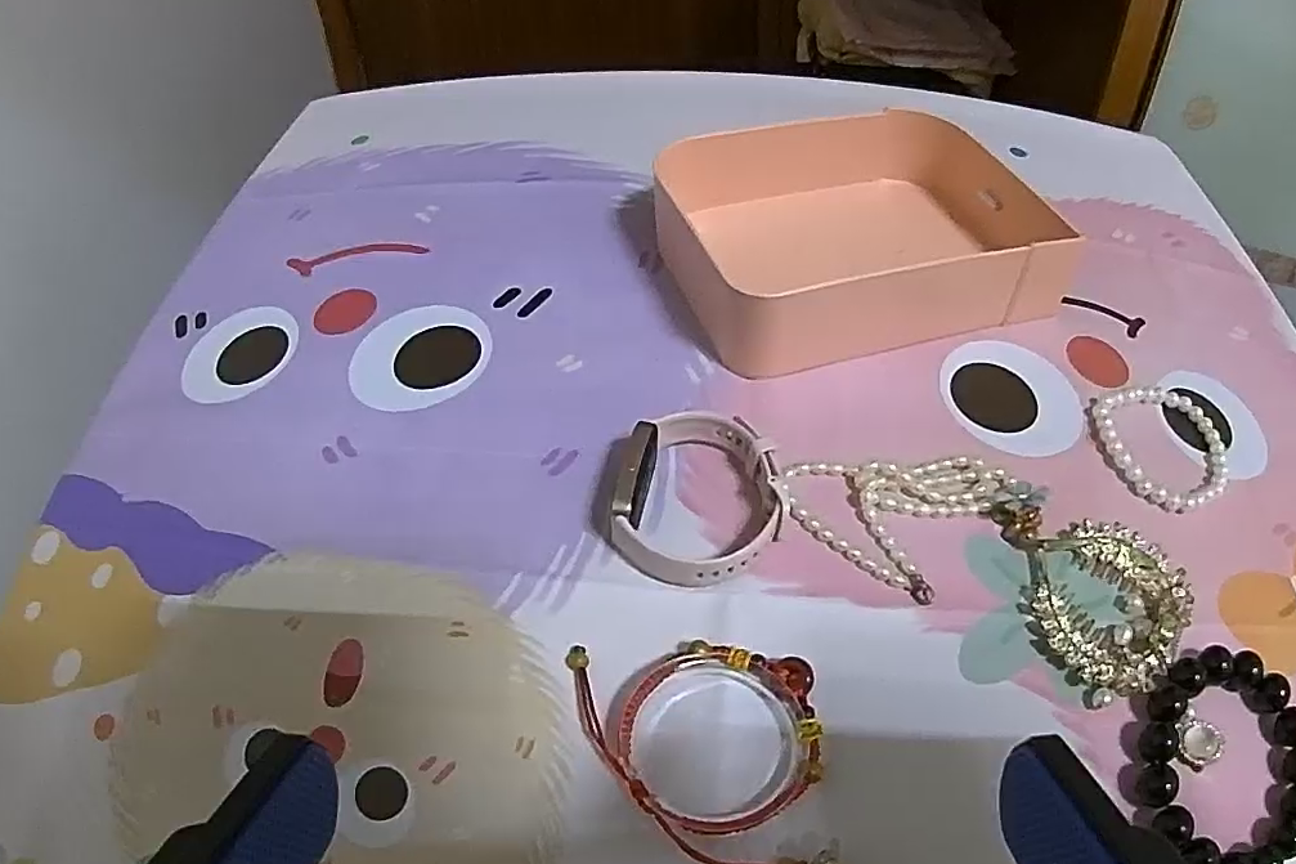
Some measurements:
Input: Sliding the camera sideways to centre the peach box at pixel (846,236), which way should it move, left or right?
Output: right
Input: Would the peach box at pixel (846,236) be cut away before the middle if you cropped the photo bit by bit from its left side?
Output: no
